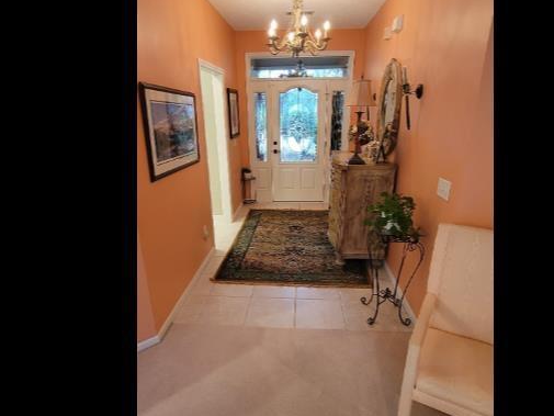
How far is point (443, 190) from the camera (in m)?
1.78
